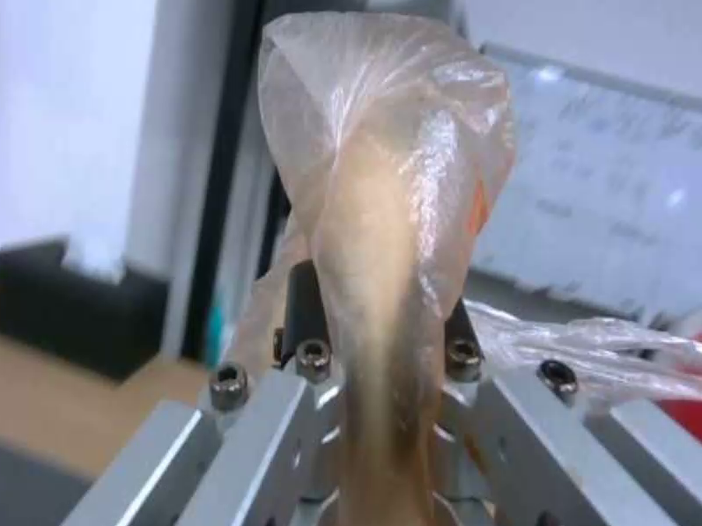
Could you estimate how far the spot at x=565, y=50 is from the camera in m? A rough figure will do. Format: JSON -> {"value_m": 2.3}
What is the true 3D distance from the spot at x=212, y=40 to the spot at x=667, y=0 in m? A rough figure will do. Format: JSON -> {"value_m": 2.4}
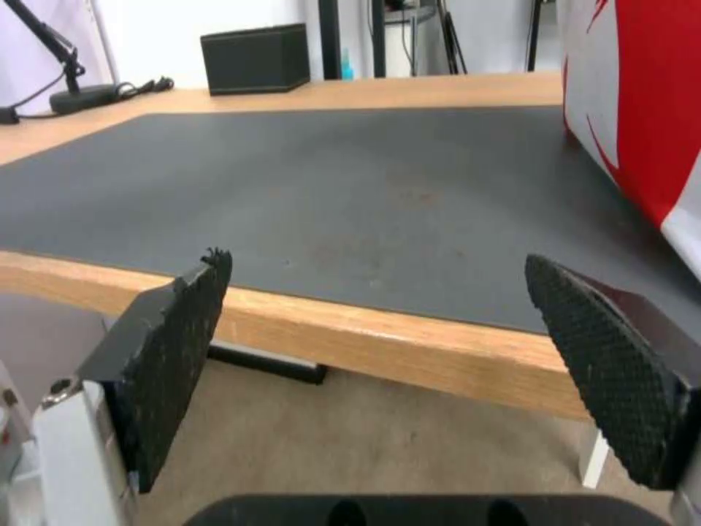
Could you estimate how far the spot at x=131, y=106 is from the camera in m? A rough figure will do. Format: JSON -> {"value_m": 0.8}
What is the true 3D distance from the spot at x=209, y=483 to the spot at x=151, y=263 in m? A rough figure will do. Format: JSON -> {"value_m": 0.9}
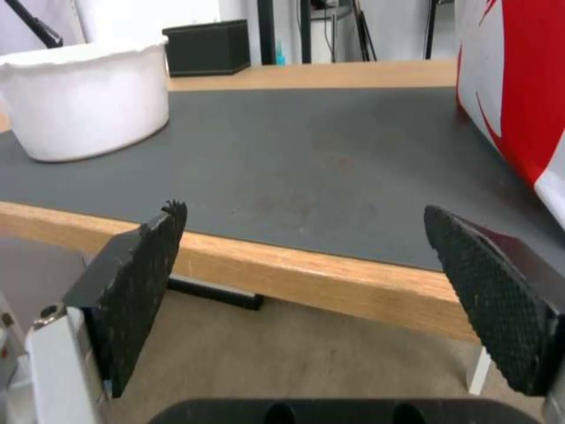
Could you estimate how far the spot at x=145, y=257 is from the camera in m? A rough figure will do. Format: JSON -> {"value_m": 0.1}
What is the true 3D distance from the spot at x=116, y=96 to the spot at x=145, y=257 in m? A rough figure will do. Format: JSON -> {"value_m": 0.3}
